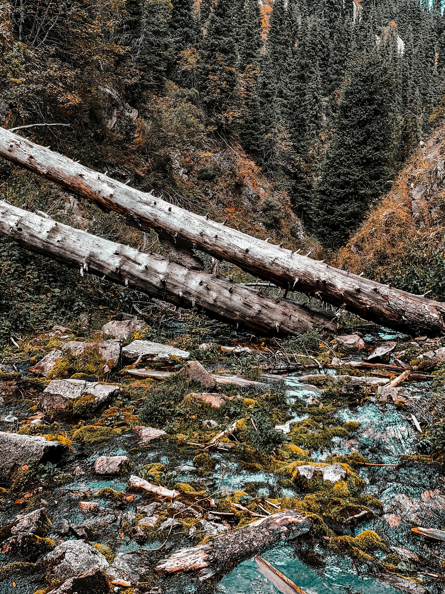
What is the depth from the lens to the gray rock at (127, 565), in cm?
243.8
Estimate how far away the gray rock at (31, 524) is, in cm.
269.7
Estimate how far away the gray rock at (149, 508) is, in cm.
305.9
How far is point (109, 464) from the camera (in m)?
3.533
